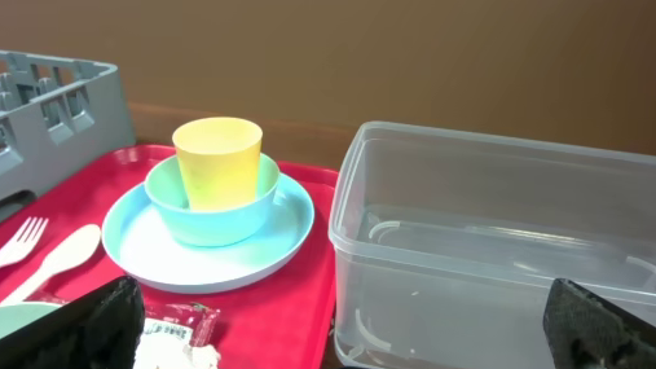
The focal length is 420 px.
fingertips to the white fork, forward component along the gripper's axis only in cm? 19.9 centimeters
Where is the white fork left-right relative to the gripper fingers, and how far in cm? 27.2 centimeters to the left
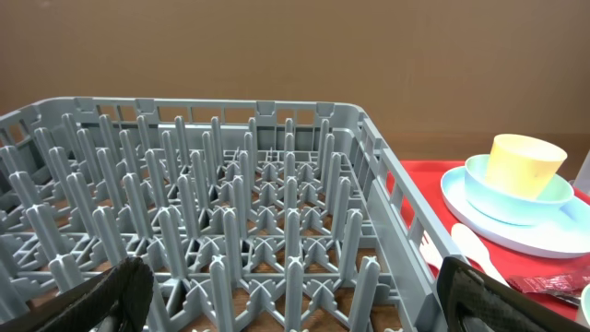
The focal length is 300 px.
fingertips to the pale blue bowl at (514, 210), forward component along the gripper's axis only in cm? 23.1 centimeters
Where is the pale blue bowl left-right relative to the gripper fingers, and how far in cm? 26.8 centimeters to the right
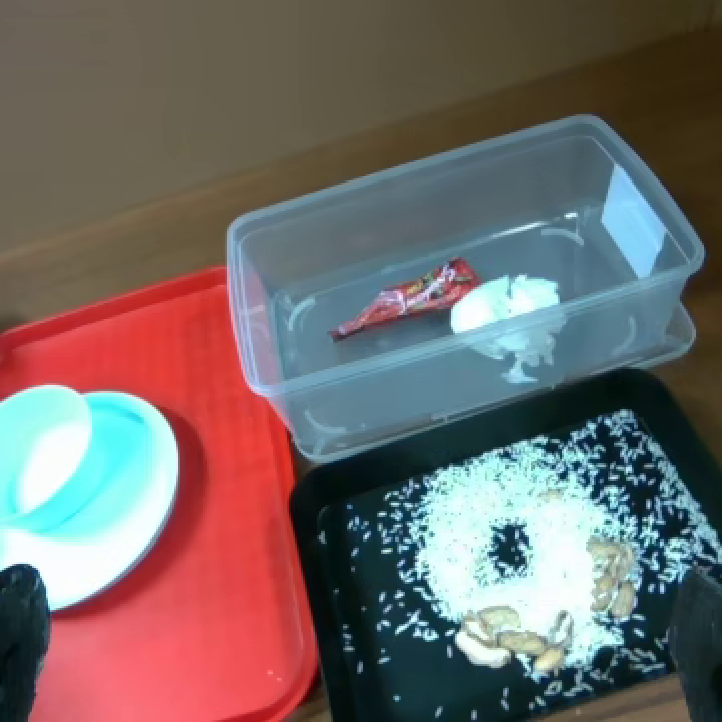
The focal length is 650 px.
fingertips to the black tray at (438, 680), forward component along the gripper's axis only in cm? 20.6 centimeters
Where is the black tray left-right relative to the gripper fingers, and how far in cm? 4.7 centimeters to the right
